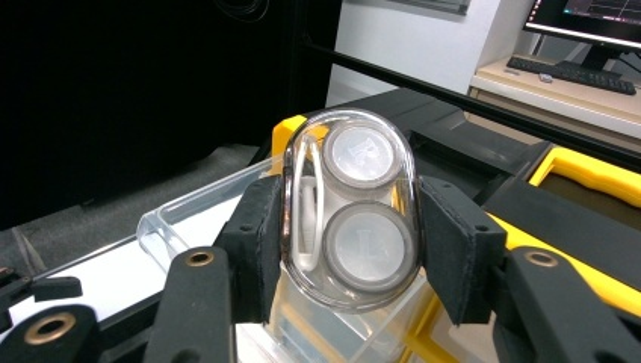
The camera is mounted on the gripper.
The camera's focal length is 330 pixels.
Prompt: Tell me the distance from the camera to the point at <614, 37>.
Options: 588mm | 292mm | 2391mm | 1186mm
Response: 1186mm

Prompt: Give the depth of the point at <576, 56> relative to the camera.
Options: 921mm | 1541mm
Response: 1541mm

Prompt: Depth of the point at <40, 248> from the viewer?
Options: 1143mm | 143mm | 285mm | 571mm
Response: 1143mm

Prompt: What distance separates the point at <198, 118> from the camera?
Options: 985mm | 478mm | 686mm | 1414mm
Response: 1414mm

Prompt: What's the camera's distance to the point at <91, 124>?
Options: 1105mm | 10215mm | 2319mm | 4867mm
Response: 1105mm

